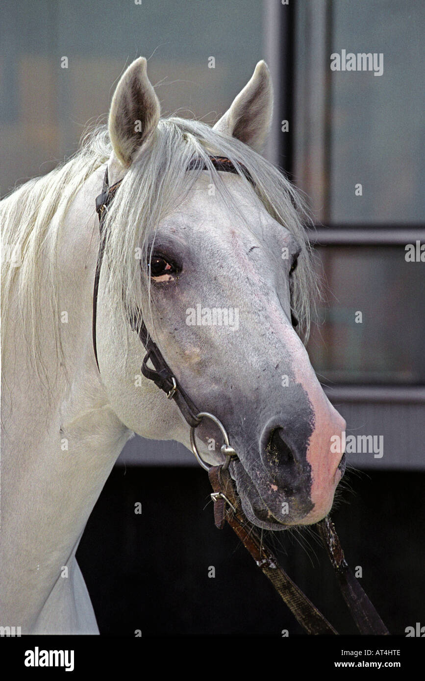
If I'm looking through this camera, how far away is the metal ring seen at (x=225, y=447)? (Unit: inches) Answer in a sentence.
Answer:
In camera coordinates, the metal ring seen at (x=225, y=447) has a depth of 34.2 inches.
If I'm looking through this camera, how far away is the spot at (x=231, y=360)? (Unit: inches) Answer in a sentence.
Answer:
In camera coordinates, the spot at (x=231, y=360) has a depth of 33.6 inches.
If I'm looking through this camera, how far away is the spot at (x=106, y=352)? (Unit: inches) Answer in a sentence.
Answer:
In camera coordinates, the spot at (x=106, y=352) has a depth of 36.4 inches.
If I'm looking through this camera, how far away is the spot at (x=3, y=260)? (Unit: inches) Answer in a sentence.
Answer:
In camera coordinates, the spot at (x=3, y=260) has a depth of 40.3 inches.
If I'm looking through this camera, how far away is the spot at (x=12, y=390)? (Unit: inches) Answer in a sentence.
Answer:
In camera coordinates, the spot at (x=12, y=390) has a depth of 39.6 inches.
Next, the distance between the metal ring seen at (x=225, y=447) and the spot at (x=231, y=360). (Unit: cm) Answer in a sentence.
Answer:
Measured point to point, the metal ring seen at (x=225, y=447) and the spot at (x=231, y=360) are 10.4 centimeters apart.
